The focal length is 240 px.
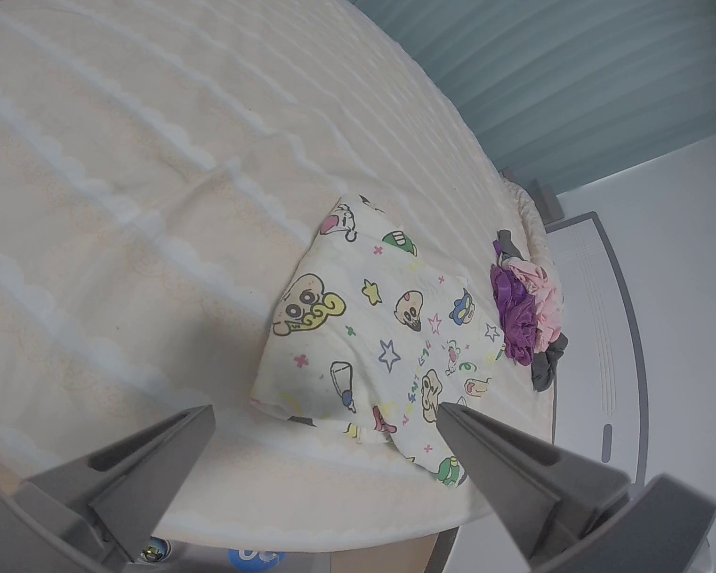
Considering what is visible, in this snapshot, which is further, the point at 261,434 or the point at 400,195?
the point at 400,195

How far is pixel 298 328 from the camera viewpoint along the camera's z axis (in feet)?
0.462

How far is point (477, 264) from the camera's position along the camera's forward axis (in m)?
0.481

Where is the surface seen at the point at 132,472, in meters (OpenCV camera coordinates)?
(-0.053, 0.046, 0.034)

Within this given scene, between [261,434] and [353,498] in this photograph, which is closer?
[261,434]

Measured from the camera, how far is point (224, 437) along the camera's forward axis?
119mm

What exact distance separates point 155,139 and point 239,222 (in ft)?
0.317

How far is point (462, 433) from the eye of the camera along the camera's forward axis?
74 millimetres

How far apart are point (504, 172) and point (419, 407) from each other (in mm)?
1844

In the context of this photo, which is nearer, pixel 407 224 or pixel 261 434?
pixel 261 434

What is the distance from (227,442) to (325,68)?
49.3 cm

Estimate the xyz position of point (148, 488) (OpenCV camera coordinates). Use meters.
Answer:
(-0.055, 0.056, 0.039)

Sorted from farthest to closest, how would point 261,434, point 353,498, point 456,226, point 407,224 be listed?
point 456,226, point 407,224, point 353,498, point 261,434

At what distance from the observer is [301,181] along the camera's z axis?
0.699 ft

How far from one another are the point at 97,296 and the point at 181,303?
5.0cm

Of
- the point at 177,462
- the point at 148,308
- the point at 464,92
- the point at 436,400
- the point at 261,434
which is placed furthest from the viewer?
the point at 464,92

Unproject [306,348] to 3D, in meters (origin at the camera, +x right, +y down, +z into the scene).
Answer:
(-0.030, 0.036, 0.138)

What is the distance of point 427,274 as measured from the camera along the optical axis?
22.1 cm

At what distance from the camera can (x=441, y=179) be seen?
47.6 centimetres

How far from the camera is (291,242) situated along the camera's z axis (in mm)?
189

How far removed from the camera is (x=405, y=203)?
1.095 ft

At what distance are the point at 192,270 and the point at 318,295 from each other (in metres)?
0.082

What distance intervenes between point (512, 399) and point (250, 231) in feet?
2.074
